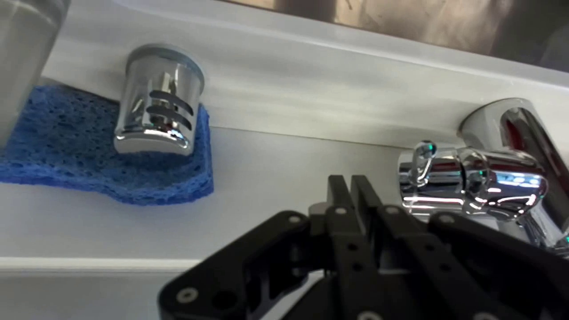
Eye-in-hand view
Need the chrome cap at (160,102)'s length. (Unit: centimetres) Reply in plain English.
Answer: The overall length of the chrome cap at (160,102) works out to 5.9cm.
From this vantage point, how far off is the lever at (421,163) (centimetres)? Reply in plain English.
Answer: The depth of the lever at (421,163) is 20.4cm.
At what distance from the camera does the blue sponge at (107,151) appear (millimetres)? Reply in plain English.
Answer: The blue sponge at (107,151) sits 187mm from the camera.
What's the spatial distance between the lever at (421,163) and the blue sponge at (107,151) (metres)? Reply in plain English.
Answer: The lever at (421,163) and the blue sponge at (107,151) sit about 0.188m from each other.
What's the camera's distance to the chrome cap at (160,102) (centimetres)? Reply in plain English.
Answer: From the lens, the chrome cap at (160,102) is about 16.6cm away.
